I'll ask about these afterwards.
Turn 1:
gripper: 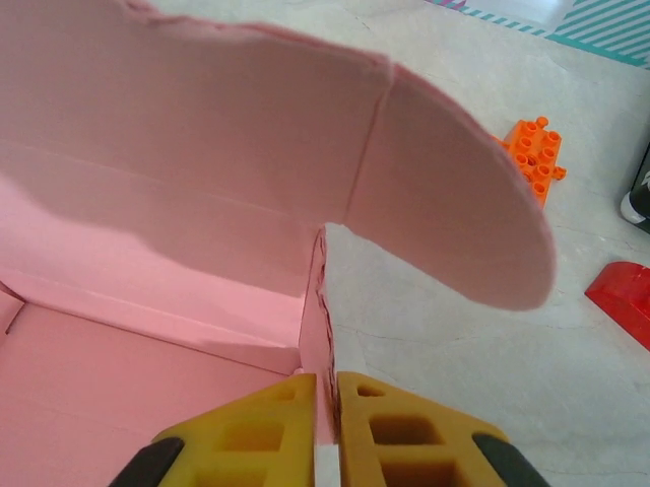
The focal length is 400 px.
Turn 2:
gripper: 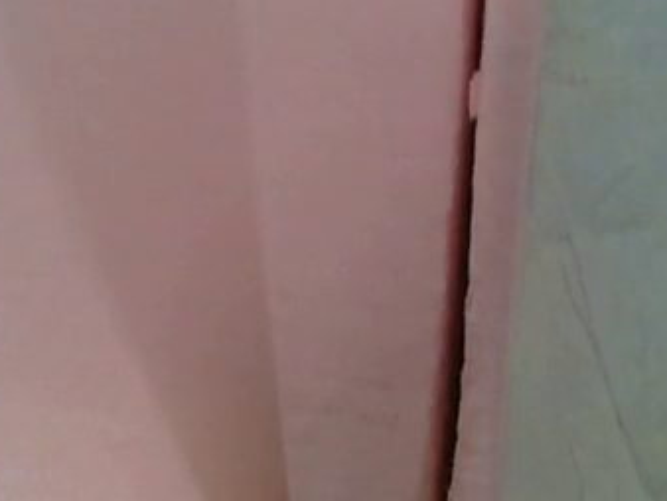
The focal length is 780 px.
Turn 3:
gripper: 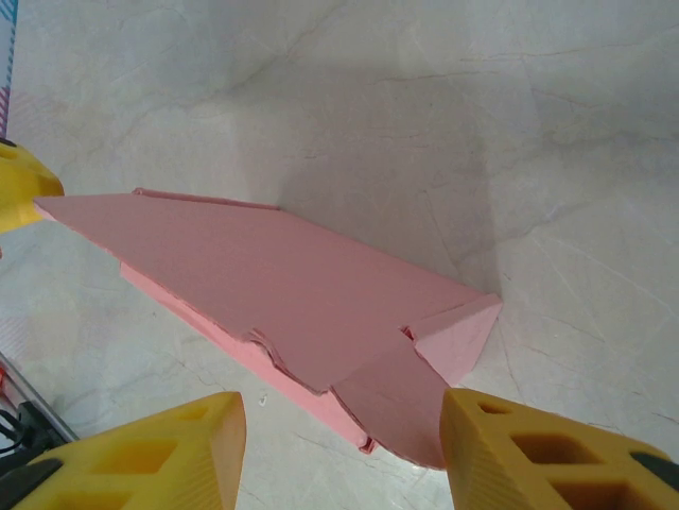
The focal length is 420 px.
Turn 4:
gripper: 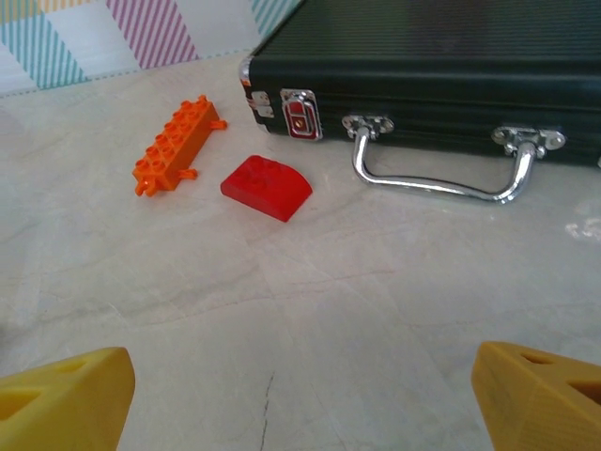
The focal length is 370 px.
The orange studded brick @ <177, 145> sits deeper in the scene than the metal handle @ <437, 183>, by 0.08 m.
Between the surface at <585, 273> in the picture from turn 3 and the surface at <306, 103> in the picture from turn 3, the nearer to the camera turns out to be the surface at <585, 273> in the picture from turn 3.
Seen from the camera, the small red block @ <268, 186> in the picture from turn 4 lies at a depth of 0.25 m.
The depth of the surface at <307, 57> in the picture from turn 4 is 0.25 m.
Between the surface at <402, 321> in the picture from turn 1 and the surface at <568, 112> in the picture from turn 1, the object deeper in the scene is the surface at <568, 112> in the picture from turn 1.
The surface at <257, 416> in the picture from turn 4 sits 0.17 m from the camera.
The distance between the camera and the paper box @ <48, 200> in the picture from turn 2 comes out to 0.10 m.
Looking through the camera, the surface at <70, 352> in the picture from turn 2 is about 0.10 m away.
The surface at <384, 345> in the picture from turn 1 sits 0.22 m from the camera.
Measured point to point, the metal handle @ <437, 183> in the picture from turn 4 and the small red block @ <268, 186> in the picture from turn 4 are 0.11 m apart.
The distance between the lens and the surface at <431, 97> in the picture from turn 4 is 0.22 m.
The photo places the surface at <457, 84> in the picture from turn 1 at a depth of 0.31 m.
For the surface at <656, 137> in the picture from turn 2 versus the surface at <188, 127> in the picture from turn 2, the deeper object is the surface at <656, 137> in the picture from turn 2.
